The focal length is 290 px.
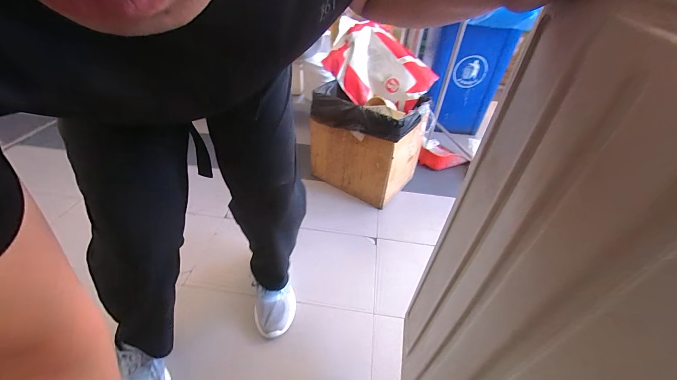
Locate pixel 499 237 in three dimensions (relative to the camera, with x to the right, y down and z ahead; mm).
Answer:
(154, 45, 282)

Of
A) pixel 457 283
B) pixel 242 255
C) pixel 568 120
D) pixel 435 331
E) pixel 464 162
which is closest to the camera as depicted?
pixel 568 120

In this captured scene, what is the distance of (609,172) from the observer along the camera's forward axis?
0.156 meters

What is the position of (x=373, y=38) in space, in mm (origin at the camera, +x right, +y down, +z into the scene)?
(141, -618, 1198)

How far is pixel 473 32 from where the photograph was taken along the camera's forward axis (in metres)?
1.463

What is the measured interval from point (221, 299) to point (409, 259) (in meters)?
0.710

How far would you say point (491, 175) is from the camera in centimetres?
33.0

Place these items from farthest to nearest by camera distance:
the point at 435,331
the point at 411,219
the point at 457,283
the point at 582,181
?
the point at 411,219 → the point at 435,331 → the point at 457,283 → the point at 582,181

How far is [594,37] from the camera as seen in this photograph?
0.193 m

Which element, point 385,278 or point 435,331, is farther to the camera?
point 385,278

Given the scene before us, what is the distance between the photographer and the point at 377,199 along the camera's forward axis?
120.4 cm

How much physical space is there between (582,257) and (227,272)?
3.601 feet

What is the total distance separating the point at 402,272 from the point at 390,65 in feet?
2.719

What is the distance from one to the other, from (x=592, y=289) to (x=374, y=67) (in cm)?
120.9

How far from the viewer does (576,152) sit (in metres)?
0.186

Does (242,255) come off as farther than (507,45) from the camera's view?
No

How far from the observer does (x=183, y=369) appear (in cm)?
81.4

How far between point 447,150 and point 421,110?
18.85 inches

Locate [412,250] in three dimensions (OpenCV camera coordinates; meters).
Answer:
(0.295, 0.242, 1.180)

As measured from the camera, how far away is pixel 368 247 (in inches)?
43.16

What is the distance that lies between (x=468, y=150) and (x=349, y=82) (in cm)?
69.9

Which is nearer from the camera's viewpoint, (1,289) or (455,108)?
(1,289)

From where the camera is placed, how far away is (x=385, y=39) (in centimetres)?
117.8
